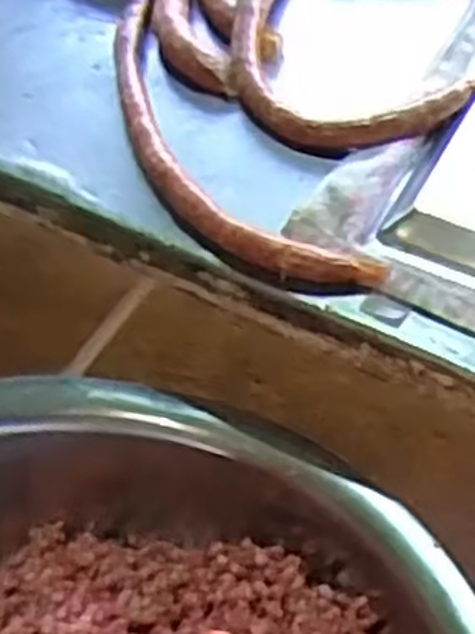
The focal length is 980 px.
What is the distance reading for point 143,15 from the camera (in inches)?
31.90

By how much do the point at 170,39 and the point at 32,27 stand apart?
4.99 inches

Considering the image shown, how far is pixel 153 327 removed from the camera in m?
1.420

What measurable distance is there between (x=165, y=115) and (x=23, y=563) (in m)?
0.352

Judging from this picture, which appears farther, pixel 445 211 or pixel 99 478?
pixel 99 478

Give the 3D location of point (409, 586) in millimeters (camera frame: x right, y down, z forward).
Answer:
(118, 185, 656)

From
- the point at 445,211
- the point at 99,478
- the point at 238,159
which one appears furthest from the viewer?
the point at 99,478

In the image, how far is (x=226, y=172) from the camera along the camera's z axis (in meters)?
0.703

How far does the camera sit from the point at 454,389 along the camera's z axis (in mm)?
598

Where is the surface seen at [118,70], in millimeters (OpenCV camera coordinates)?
(-88, -185, 780)

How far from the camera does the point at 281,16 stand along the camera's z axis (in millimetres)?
880

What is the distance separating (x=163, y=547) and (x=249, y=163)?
0.968 feet

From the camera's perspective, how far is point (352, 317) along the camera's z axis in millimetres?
621

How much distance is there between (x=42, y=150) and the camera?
0.733 meters

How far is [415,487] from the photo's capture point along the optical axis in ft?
4.459

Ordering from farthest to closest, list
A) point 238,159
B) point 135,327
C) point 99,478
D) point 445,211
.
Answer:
point 135,327
point 99,478
point 238,159
point 445,211

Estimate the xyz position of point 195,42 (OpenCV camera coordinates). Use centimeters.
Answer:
(-3.0, -20.6, 76.9)

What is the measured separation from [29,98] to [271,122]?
0.614 feet

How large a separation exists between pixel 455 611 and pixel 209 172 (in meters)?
0.345

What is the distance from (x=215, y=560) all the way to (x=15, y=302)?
3.388 ft

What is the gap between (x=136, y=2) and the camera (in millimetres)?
820

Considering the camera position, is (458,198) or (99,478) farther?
(99,478)
